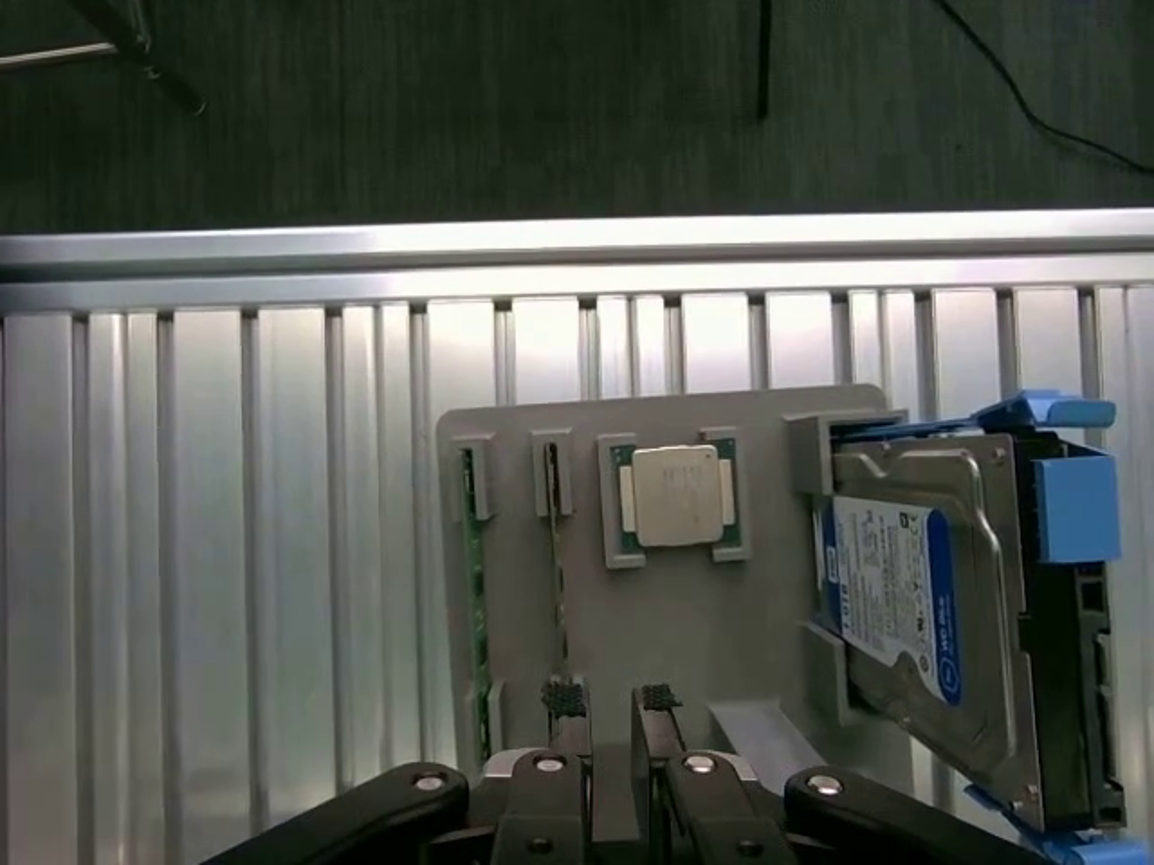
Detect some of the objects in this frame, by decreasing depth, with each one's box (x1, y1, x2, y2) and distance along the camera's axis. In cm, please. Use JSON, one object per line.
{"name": "gray plastic tray", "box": [438, 386, 887, 768], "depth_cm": 32.1}
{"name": "silver computer processor", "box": [626, 445, 727, 548], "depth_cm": 31.0}
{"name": "green memory module", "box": [462, 449, 492, 762], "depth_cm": 30.6}
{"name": "hard drive", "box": [815, 432, 1123, 831], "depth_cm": 21.4}

